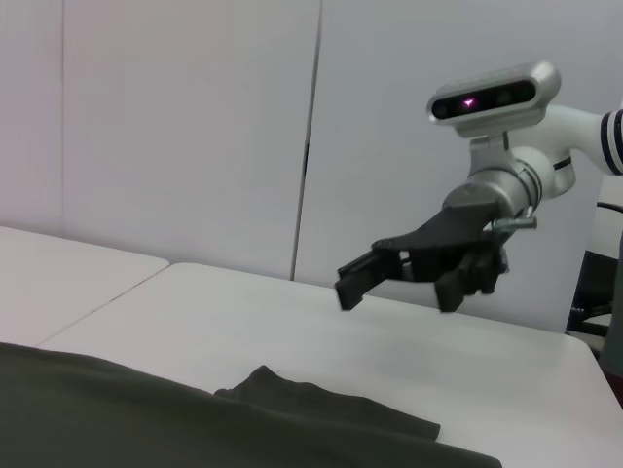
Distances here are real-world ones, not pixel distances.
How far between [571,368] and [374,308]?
0.810 feet

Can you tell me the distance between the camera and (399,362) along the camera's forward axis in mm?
655

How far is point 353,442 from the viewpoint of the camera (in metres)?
0.477

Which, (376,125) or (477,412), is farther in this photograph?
(376,125)

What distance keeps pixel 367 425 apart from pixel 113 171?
58.0cm

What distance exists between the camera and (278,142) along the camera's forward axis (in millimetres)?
833

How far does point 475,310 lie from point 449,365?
18.9 centimetres

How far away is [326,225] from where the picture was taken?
2.786 ft

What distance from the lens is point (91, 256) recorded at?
88.2cm

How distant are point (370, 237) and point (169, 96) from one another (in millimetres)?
349

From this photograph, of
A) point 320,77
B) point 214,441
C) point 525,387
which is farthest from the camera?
point 320,77

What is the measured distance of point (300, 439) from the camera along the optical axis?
18.88 inches

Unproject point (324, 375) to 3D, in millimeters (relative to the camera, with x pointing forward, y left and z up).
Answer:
(607, -20, -141)

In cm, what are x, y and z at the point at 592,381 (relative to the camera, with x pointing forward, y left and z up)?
(66.4, -31.8, -15.9)

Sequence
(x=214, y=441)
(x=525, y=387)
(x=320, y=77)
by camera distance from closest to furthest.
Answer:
(x=214, y=441) < (x=525, y=387) < (x=320, y=77)

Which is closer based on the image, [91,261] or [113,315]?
[113,315]

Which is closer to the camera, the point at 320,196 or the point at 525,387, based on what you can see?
the point at 525,387

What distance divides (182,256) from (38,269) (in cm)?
20.1

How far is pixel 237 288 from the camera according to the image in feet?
2.699

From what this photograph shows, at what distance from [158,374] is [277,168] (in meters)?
0.369

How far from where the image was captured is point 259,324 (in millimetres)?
711

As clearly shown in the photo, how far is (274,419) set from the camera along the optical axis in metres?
0.499

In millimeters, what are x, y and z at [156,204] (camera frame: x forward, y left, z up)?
(898, 224, 51)
